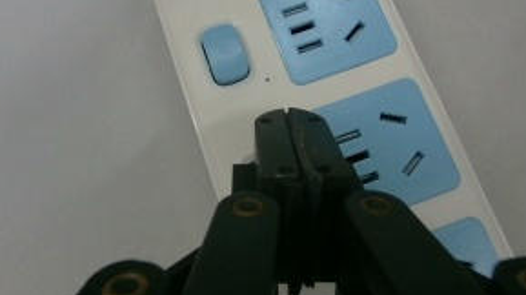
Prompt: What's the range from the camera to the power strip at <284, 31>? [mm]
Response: 123 mm.

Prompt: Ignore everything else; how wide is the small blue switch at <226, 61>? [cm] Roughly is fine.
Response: 1 cm.

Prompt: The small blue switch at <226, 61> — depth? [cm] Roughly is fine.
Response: 12 cm.

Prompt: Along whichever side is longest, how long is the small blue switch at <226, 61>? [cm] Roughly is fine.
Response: 2 cm.

